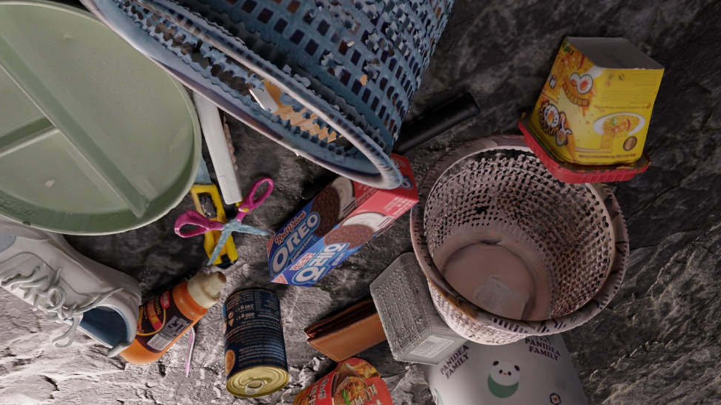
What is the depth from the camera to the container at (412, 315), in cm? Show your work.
Edges: (383, 270), (439, 362)
Physical size across the view ≈ 14.0 cm
Apparent size = √((439 - 383)² + (362 - 270)²) = 108 px
Focal length ≈ 670 px
Distance = focal length × physical size / apparent size = 670 × 14.0 / 108 = 86.9 cm
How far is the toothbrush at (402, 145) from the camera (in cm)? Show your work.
Edges: (301, 196), (475, 100)
Physical size across the view ≈ 21.0 cm
Apparent size = √((475 - 301)² + (196 - 100)²) = 199 px
Distance = focal length × physical size / apparent size = 670 × 21.0 / 199 = 70.7 cm
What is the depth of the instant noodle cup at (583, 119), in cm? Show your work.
Edges: (591, 37), (591, 183)
Physical size across the view ≈ 14.9 cm
Apparent size = 183 - 37 = 146 px
Distance = focal length × physical size / apparent size = 670 × 14.9 / 146 = 68.4 cm
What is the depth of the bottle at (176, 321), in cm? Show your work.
Edges: (125, 360), (219, 271)
Physical size across the view ≈ 15.3 cm
Apparent size = √((219 - 125)² + (360 - 271)²) = 129 px
Distance = focal length × physical size / apparent size = 670 × 15.3 / 129 = 79.5 cm
